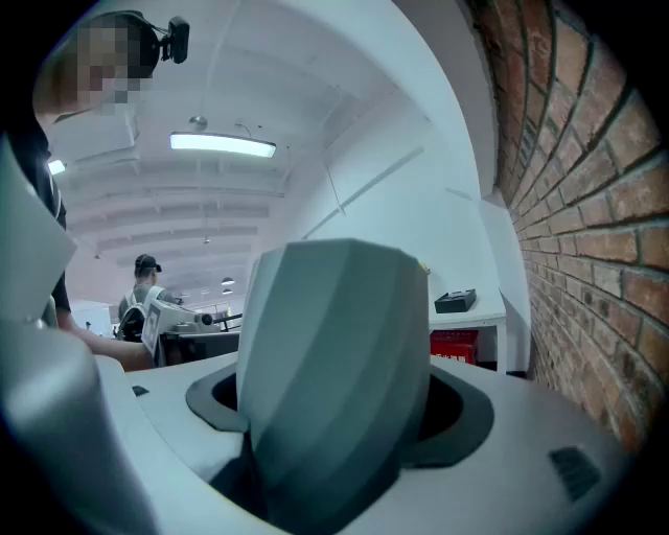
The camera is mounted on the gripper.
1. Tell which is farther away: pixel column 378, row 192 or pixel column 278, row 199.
pixel column 278, row 199
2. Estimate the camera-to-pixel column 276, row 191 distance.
2.89m
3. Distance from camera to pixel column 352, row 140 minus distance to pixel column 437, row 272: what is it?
0.32m
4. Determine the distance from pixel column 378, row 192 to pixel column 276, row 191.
2.25m
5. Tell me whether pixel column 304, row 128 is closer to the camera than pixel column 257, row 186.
yes
